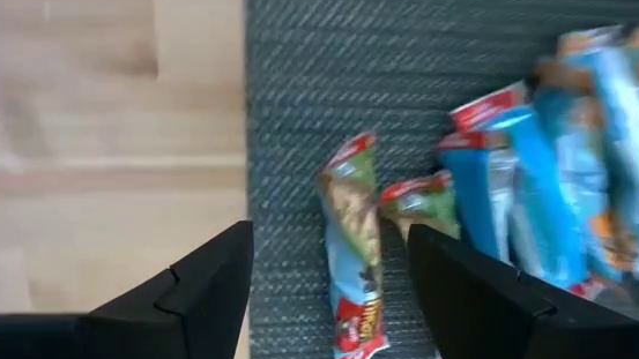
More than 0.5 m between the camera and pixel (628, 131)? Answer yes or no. No
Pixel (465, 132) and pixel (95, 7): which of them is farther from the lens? pixel (465, 132)
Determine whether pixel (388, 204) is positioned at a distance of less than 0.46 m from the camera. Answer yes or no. Yes
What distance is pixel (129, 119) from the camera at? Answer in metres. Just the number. 0.185
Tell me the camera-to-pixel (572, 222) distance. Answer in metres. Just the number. 0.208
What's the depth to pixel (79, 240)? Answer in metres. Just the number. 0.199
